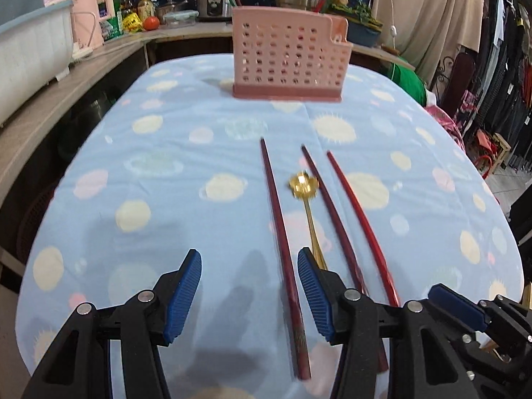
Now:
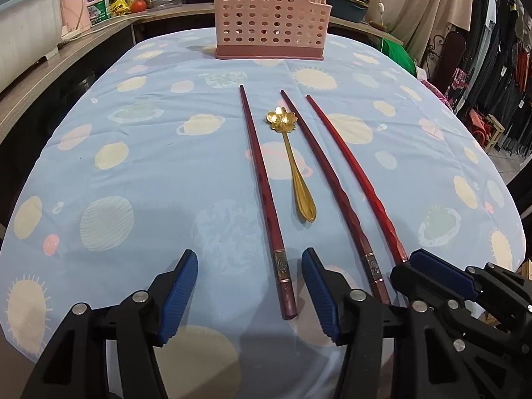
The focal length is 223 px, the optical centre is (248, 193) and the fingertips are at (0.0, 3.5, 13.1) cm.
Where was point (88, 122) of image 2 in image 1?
[104, 168]
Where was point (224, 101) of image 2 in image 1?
[246, 158]
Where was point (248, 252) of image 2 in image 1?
[270, 326]
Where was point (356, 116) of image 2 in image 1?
[374, 174]
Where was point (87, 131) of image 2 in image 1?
[104, 178]
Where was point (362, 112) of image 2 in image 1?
[380, 169]
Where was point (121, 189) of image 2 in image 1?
[146, 258]
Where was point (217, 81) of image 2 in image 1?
[238, 131]
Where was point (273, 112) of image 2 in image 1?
[296, 178]
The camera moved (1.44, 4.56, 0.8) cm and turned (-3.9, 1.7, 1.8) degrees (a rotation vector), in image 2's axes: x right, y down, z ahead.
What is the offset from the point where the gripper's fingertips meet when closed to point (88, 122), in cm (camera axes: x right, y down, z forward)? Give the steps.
In image 1: (104, 168)
Lens distortion: too large to triangulate
Depth ≈ 20.7 cm
Right of the camera ≈ -19.1 cm
Down from the camera ≈ -8.5 cm
Offset = (right, down, depth) - fingertips = (-19.1, -8.5, 20.7) - (0.0, 3.5, 13.1) = (-19.1, -12.0, 7.6) cm
Between the fingers? no
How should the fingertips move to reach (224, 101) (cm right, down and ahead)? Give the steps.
In image 1: (246, 158)
Lens distortion: too large to triangulate
Depth ≈ 22.2 cm
Right of the camera ≈ -2.5 cm
Down from the camera ≈ -9.8 cm
Offset = (right, down, depth) - fingertips = (-2.5, -9.8, 22.2) - (0.0, 3.5, 13.1) = (-2.5, -13.3, 9.1) cm
Between the fingers? no
